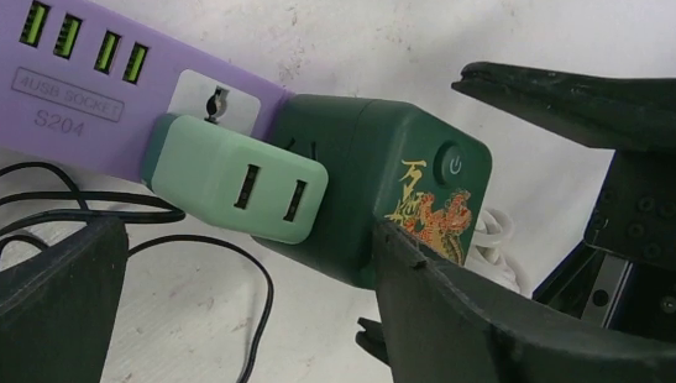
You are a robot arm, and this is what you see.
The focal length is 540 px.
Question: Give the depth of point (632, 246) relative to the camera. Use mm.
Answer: 202 millimeters or so.

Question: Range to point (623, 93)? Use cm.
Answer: Maybe 16.4 centimeters.

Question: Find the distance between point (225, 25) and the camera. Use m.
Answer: 0.207 meters from the camera.

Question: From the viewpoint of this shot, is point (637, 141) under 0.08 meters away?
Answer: nope

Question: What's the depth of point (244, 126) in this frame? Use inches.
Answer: I'd say 7.5 inches.

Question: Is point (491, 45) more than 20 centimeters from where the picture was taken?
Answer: yep

